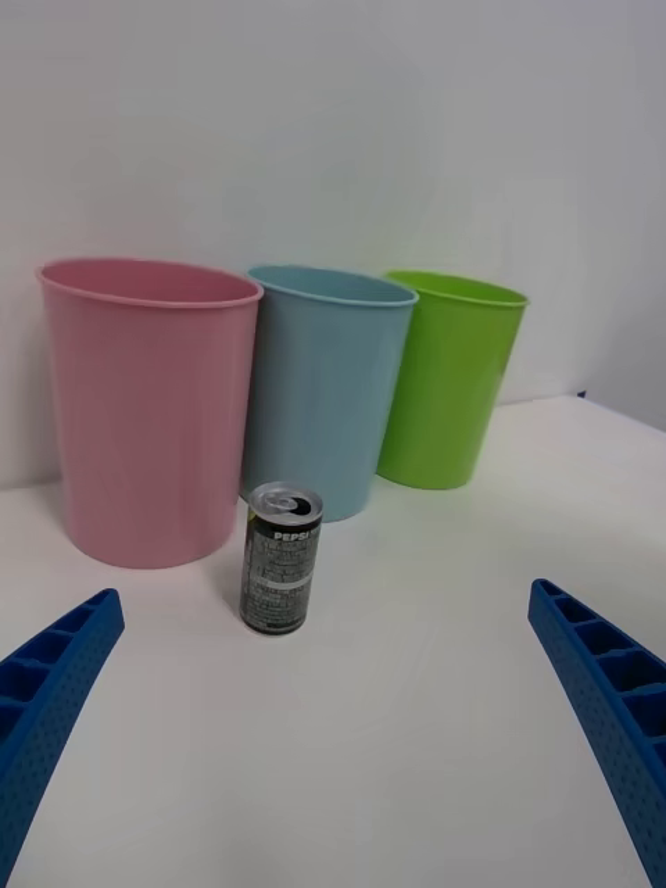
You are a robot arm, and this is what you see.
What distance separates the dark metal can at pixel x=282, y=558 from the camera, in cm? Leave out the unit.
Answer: 37.1
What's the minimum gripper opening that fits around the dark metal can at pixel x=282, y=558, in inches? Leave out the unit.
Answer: 2.0
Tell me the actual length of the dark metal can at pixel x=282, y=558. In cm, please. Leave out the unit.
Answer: 11.1
